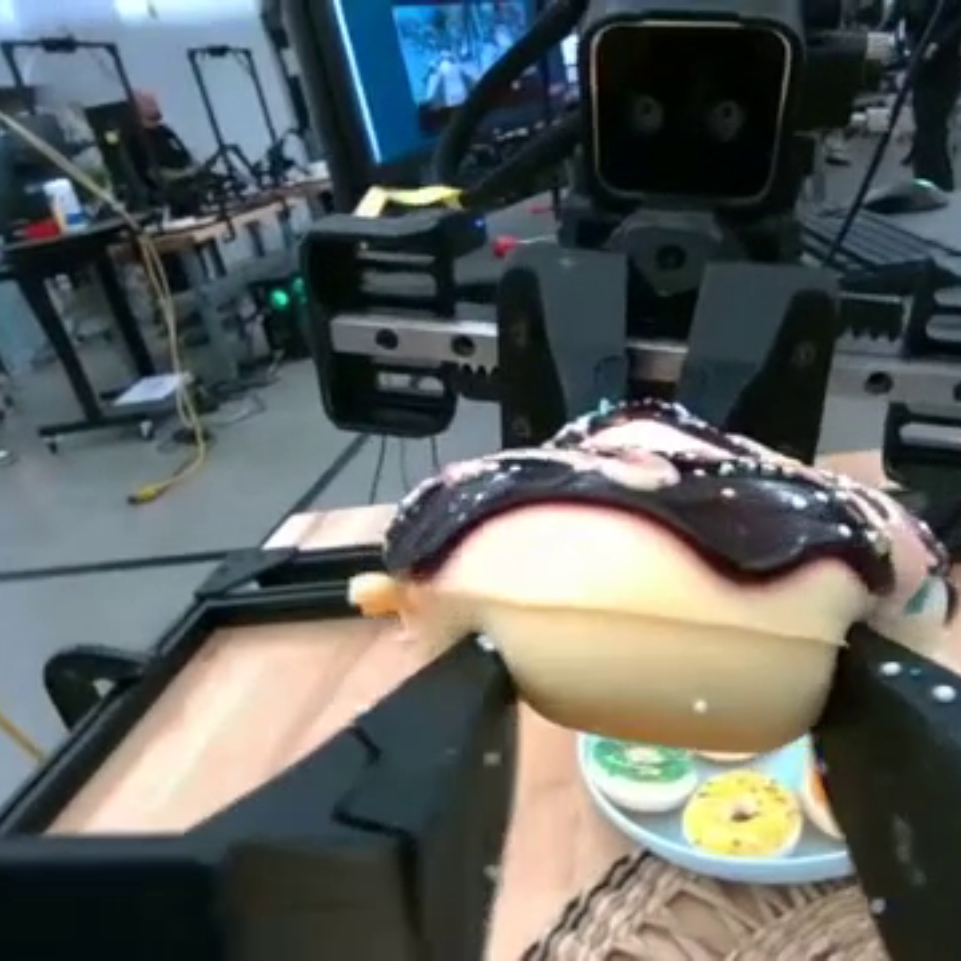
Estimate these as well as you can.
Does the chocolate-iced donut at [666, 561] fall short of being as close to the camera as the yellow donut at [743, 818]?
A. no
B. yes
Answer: A. no
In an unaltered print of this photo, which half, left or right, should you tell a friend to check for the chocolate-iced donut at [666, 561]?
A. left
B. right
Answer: B. right
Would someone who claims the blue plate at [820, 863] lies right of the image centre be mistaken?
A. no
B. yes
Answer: A. no
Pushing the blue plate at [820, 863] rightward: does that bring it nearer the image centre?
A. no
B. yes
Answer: A. no
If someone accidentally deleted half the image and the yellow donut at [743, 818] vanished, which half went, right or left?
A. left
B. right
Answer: B. right
